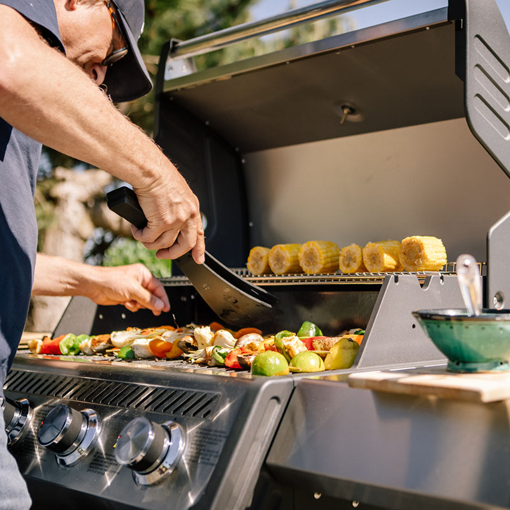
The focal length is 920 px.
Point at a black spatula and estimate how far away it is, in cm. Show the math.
Position in the image: (207, 274)
Opposite edges: (108, 194), (267, 321)
Size in the image = √((267 - 108)² + (321 - 194)²) = 203 px
True size ≈ 33.4 cm
Depth = focal length · true size / size in the image = 920 · 33.4 / 203 = 151.4 cm
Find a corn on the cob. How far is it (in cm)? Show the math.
Position in the image: (422, 254)
Opposite edges: (400, 252), (445, 255)
Size in the image = √((445 - 400)² + (255 - 252)²) = 45 px
True size ≈ 7.5 cm
Depth = focal length · true size / size in the image = 920 · 7.5 / 45 = 153.3 cm
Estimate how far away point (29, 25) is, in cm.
108.7
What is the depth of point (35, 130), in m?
1.09
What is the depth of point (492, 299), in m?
1.34
